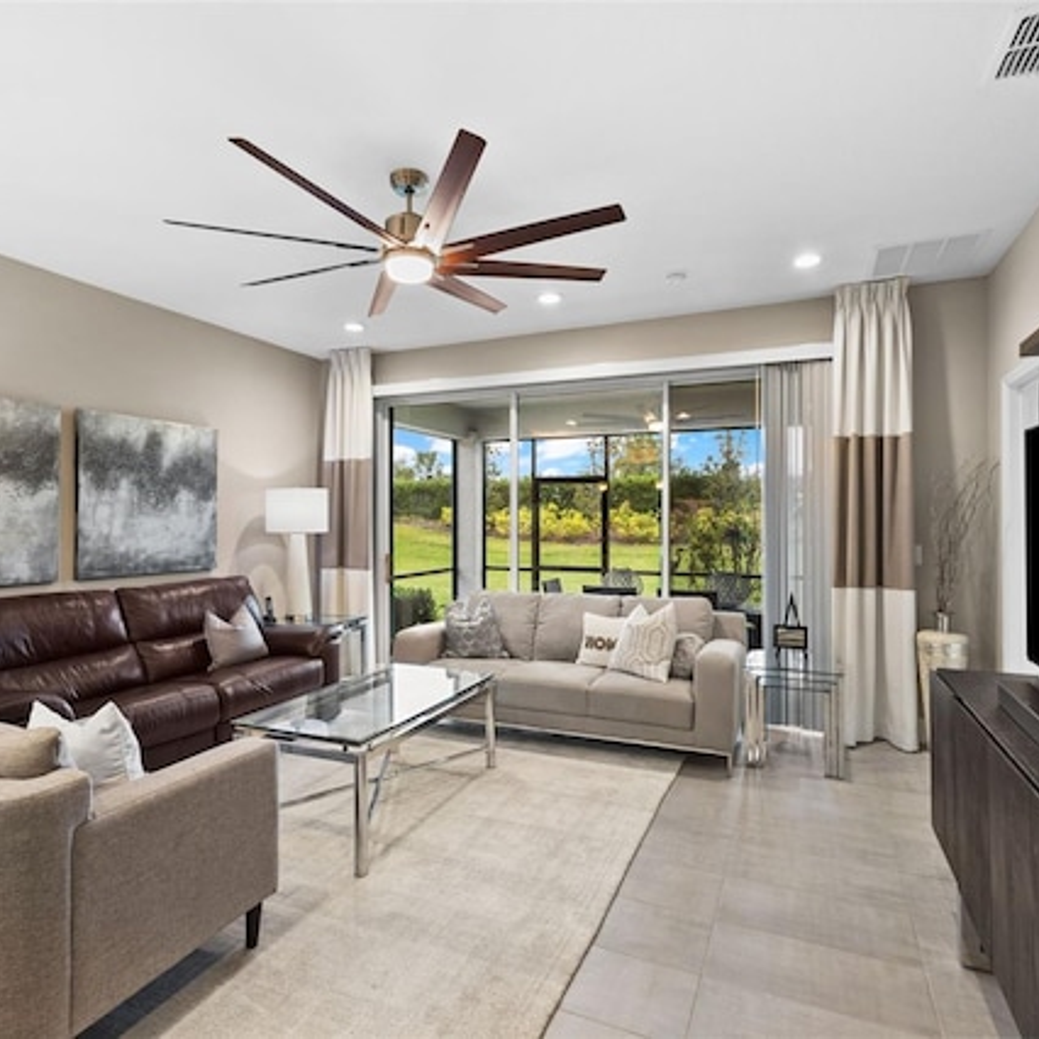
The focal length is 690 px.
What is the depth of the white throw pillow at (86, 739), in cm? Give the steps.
Edge pixels: (28, 729), (133, 729)
Physical size ~ 29.5 cm
Apparent size = 133 - 28 = 105 px
Depth = focal length * physical size / apparent size = 690 * 29.5 / 105 = 193.9 cm
